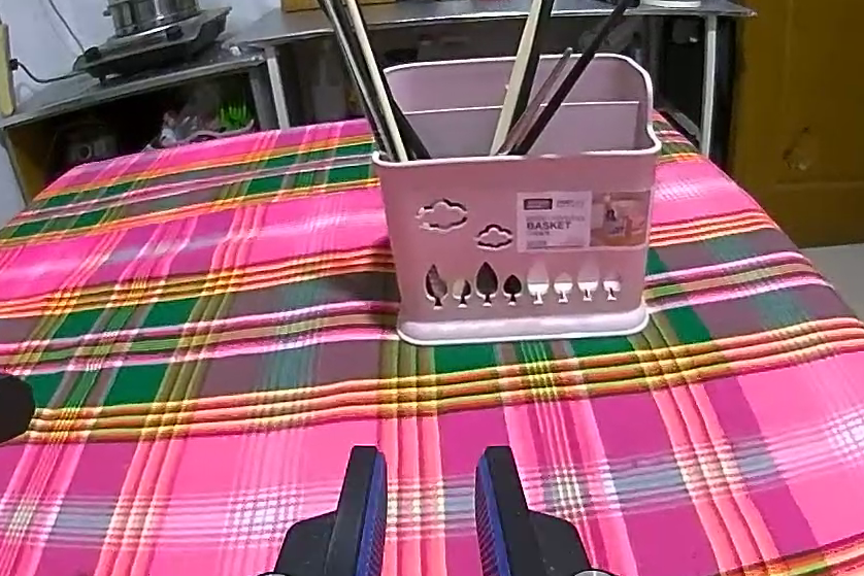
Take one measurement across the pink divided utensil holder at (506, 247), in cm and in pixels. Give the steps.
Physical span ~ 13.8 cm
Edge pixels: (385, 206), (651, 191)
Span in the image = sqrt((651 - 385)**2 + (206 - 191)**2) = 266 px
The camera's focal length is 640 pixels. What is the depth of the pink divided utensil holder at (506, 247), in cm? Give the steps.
Depth = focal length * physical span / span in the image = 640 * 13.8 / 266 = 33.2 cm
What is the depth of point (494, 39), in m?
1.616
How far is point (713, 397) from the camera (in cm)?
30.3
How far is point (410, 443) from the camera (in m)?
0.304
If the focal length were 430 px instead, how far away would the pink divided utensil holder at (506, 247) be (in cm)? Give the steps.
Depth = focal length * physical span / span in the image = 430 * 13.8 / 266 = 22.3 cm
